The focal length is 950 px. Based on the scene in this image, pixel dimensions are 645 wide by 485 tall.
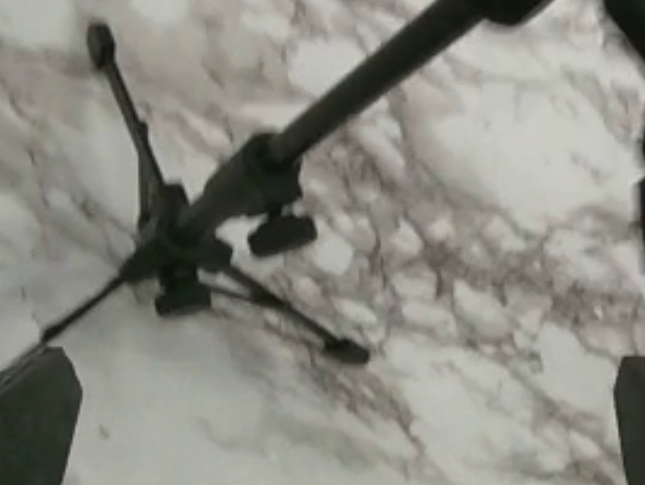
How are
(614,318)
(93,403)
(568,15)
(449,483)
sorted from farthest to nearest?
(568,15) > (614,318) > (449,483) > (93,403)

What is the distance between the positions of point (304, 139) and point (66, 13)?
0.222 m

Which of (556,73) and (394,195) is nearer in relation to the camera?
(394,195)

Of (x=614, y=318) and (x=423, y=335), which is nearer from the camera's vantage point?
(x=423, y=335)

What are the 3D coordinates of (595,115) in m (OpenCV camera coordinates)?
(0.169, -0.079, 0.579)

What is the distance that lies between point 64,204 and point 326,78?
0.505ft

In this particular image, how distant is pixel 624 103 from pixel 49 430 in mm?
524

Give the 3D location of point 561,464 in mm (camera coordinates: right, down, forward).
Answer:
(129, 119, 500)

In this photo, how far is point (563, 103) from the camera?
0.570 metres

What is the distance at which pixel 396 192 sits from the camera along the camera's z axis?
1.637 feet

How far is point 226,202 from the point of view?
0.311m

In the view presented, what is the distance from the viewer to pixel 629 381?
138mm

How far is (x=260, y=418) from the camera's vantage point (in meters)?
0.434

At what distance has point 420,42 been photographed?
0.698 feet

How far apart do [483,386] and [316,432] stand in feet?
0.328

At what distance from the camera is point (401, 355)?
0.475 metres

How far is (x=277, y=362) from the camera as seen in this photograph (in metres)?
0.445
